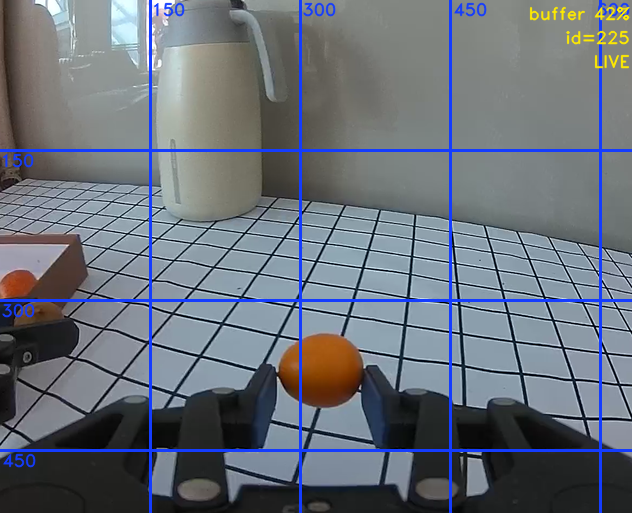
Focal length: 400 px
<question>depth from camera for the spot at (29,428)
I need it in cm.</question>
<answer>20.1 centimeters</answer>
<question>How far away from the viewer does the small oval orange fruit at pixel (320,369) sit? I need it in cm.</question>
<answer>13.0 centimeters</answer>
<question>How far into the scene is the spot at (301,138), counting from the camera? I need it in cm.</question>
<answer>54.6 centimeters</answer>
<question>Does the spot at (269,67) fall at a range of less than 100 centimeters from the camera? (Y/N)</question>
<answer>Y</answer>
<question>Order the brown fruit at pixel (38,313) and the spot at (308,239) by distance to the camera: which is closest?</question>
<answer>The brown fruit at pixel (38,313)</answer>
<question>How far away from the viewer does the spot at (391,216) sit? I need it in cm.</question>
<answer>51.7 centimeters</answer>
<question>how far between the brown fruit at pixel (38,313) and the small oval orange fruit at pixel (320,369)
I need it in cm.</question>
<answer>13.9 centimeters</answer>
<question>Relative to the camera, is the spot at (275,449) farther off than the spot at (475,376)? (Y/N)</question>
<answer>N</answer>
